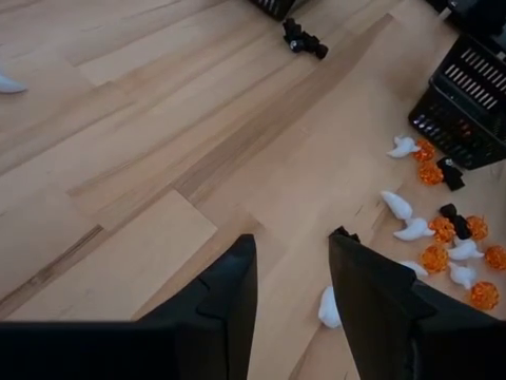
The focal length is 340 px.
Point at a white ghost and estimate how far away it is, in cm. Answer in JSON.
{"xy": [327, 315], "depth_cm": 22.4}
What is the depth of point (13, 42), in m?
0.24
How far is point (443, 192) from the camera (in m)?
0.33
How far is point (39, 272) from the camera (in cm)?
18.4
